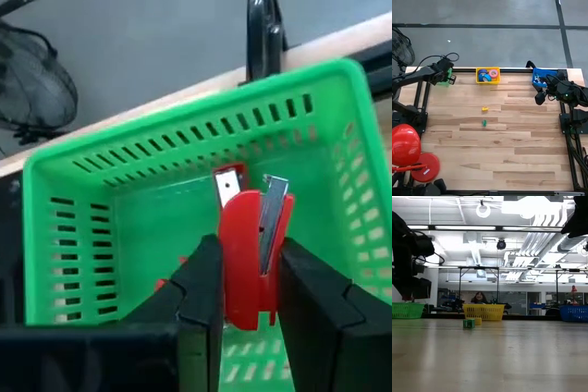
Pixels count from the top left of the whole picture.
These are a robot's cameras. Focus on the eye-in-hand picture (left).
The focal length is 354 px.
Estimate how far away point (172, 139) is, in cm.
15.6
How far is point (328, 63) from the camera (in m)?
0.124
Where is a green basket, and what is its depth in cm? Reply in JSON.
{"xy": [73, 218], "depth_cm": 17.8}
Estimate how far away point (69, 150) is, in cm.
15.8
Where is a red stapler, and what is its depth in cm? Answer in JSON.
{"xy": [249, 218], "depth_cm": 9.8}
